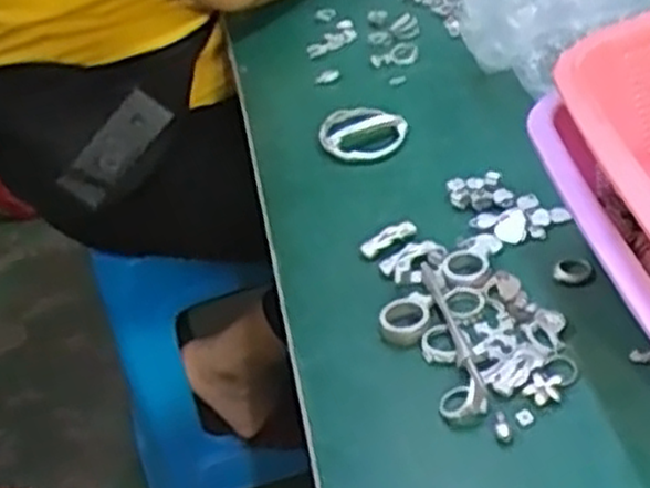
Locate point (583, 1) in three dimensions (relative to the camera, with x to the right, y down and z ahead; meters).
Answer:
(0.173, -0.163, 0.575)

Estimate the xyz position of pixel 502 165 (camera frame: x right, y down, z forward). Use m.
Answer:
(0.111, -0.049, 0.542)

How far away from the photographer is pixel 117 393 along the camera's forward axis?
1610 millimetres

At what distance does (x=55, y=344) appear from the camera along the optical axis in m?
1.67

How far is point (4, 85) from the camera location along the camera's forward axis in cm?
81.9

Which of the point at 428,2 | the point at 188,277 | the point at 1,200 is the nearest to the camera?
the point at 428,2

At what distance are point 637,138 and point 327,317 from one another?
0.19 metres

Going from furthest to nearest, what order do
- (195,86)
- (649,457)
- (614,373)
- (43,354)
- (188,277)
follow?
(43,354), (188,277), (195,86), (614,373), (649,457)

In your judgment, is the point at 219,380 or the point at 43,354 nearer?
the point at 219,380

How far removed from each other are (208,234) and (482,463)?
60.4 cm

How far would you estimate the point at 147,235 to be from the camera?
93.5cm

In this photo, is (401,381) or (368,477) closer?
(368,477)

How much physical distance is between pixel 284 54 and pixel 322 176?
7.36 inches

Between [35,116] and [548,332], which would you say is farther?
[35,116]

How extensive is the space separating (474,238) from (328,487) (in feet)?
0.58

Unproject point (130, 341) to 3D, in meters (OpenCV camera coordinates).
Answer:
(-0.225, 0.114, 1.050)

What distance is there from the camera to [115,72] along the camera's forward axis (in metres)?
0.83

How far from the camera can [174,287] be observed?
99.3 cm

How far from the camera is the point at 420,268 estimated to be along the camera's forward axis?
0.48 meters

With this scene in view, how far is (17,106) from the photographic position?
81.1 centimetres

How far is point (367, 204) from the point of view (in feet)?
1.81

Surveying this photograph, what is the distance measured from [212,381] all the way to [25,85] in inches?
15.93

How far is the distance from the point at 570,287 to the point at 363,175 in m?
0.18
